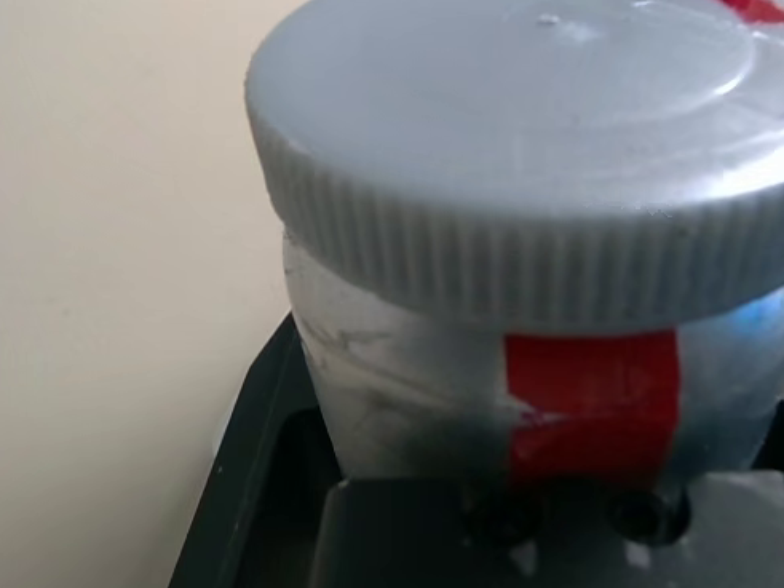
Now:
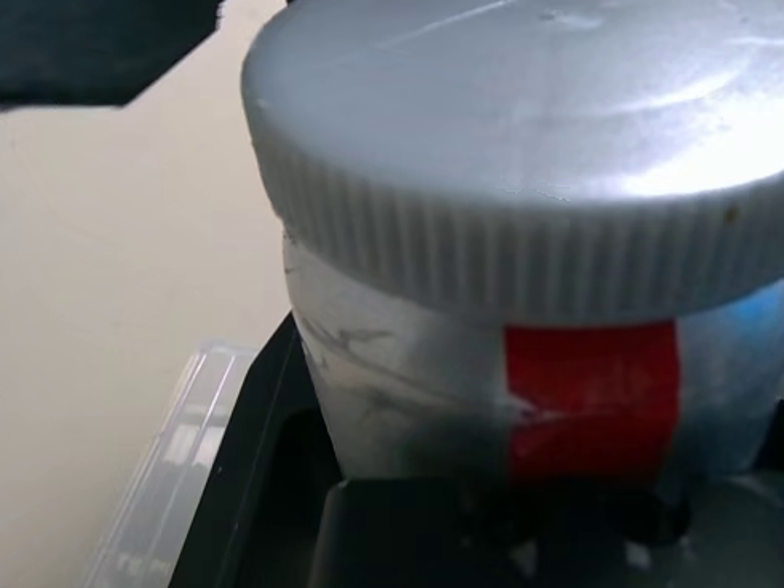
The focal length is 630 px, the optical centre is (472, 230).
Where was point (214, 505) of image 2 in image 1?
on the gripper
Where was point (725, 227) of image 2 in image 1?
on the gripper
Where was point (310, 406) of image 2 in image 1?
on the gripper
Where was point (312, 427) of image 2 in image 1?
on the gripper
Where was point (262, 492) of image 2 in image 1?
on the gripper
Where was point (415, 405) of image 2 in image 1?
on the gripper
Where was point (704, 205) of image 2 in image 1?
on the gripper
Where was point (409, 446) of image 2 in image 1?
on the gripper
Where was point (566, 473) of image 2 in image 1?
on the gripper
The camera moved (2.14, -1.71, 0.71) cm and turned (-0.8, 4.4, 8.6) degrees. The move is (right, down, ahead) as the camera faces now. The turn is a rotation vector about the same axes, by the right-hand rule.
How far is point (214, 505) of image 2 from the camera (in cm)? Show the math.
In image 1: it moves with the camera, so can't triangulate
Depth by eye ≈ 7.4 cm
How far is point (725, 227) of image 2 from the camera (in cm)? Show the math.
In image 1: it moves with the camera, so can't triangulate
Depth by eye ≈ 5.0 cm
